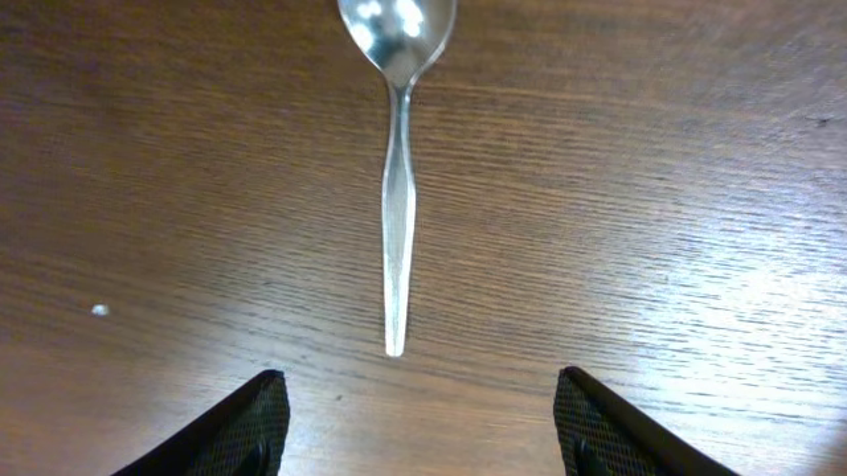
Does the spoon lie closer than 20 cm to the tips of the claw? yep
